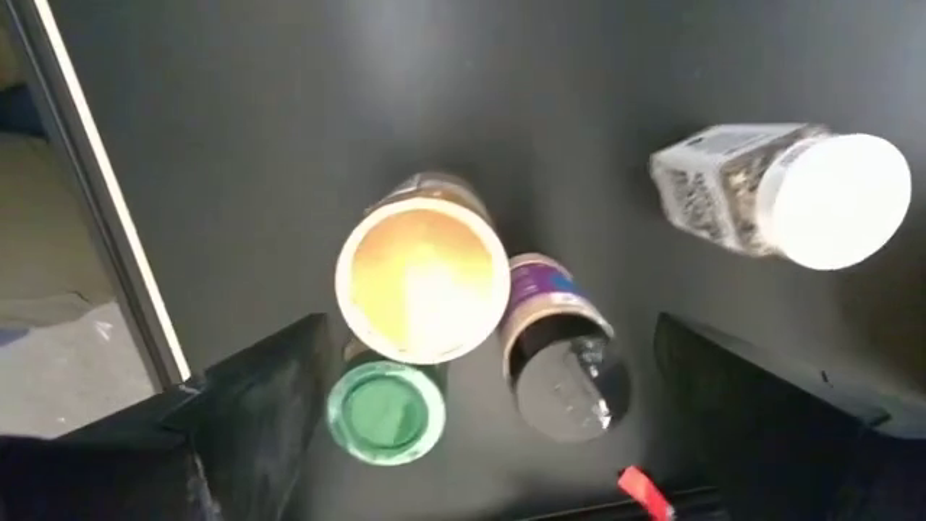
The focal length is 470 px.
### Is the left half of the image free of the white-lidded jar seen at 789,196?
yes

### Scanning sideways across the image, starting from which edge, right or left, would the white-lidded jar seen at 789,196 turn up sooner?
right

